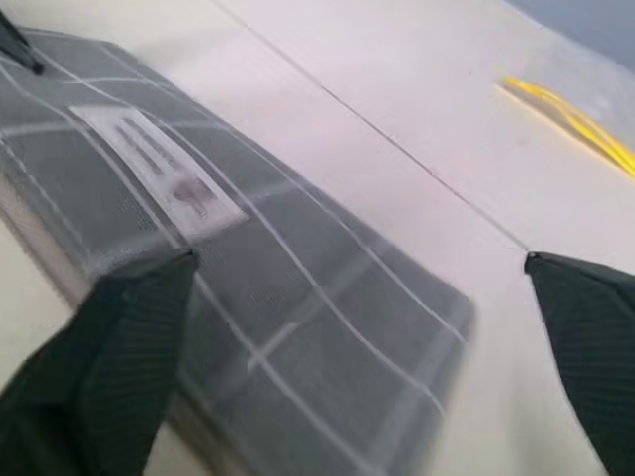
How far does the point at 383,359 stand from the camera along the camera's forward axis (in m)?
0.150

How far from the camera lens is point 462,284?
21.0 centimetres

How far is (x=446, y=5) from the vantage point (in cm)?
52.3

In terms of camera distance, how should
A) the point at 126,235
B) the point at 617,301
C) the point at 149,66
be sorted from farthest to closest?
the point at 149,66
the point at 126,235
the point at 617,301

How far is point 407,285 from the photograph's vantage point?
18.9 cm

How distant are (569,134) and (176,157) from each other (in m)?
0.350

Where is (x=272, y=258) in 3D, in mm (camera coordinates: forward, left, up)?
(151, 15, -7)

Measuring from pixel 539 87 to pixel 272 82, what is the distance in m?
0.265

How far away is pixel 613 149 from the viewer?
1.245ft

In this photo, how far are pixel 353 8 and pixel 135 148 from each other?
0.351 metres

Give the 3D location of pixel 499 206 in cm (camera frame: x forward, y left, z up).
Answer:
(28.0, -11.2, 1.9)

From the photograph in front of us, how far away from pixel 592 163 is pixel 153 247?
35.7 cm

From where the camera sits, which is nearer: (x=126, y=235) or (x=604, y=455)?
(x=604, y=455)

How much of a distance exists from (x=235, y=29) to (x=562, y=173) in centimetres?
26.4

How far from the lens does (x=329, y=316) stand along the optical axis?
0.487 ft

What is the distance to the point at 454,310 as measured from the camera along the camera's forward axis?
0.190 m

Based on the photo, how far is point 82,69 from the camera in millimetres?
200

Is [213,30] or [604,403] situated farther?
[213,30]

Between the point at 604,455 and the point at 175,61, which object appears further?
the point at 175,61

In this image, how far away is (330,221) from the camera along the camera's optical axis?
0.196 metres

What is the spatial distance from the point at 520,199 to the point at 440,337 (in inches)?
6.26

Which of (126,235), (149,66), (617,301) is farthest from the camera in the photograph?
(149,66)

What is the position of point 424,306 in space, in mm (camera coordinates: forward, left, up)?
(182, -43, -27)
